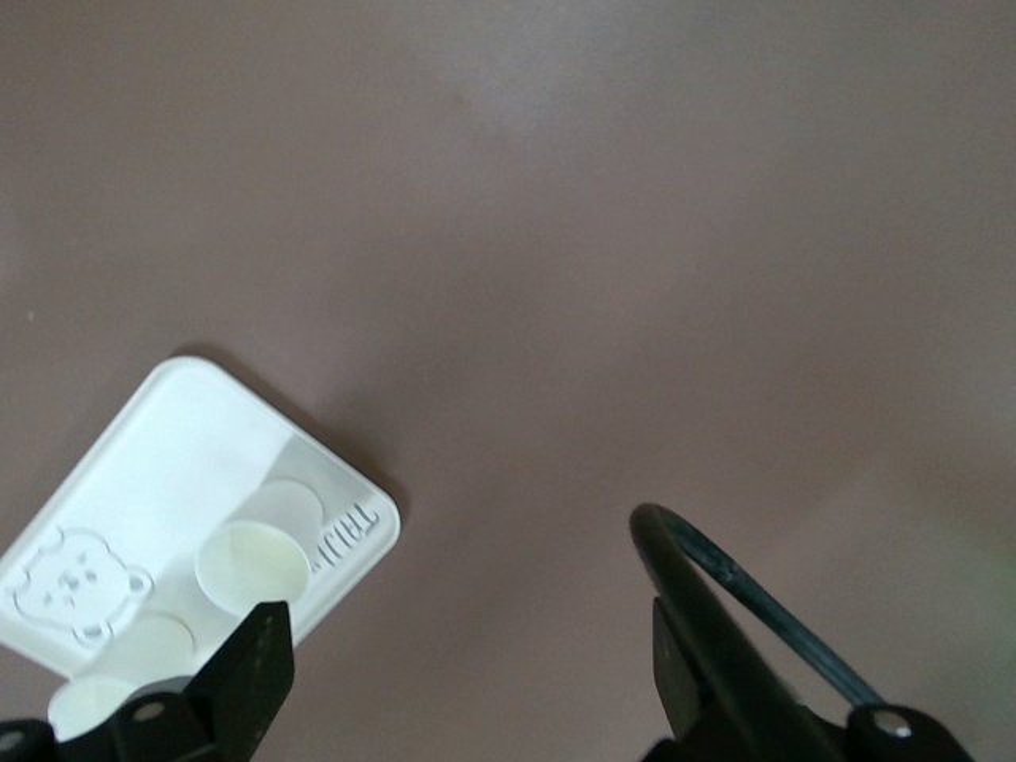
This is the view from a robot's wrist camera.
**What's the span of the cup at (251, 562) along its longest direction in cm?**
10.2 cm

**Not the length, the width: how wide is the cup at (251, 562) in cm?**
6.9 cm

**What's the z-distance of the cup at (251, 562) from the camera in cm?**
41.3 cm

